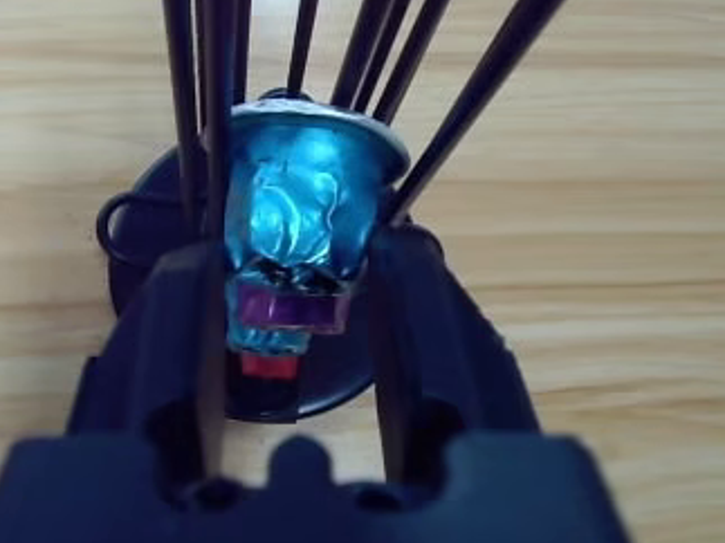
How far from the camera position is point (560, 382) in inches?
10.00

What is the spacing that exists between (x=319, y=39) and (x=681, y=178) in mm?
160

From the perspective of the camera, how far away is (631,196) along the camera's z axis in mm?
283

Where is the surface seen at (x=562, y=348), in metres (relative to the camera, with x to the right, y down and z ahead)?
(0.074, 0.029, 0.258)

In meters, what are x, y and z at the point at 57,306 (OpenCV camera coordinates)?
(-0.105, 0.012, 0.221)

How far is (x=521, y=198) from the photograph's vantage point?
272mm

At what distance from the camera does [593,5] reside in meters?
0.31

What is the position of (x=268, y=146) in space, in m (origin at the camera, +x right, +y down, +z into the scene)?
(-0.016, -0.021, 0.112)

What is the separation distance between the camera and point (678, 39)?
1.024 feet

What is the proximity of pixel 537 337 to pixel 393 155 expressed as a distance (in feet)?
0.51

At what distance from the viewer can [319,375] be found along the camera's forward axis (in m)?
0.22

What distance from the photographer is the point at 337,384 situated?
22.5 centimetres

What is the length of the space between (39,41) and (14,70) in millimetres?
16

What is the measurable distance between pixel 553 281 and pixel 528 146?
0.06 metres

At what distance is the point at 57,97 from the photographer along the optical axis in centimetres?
24.2

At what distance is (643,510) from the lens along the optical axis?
24.7cm
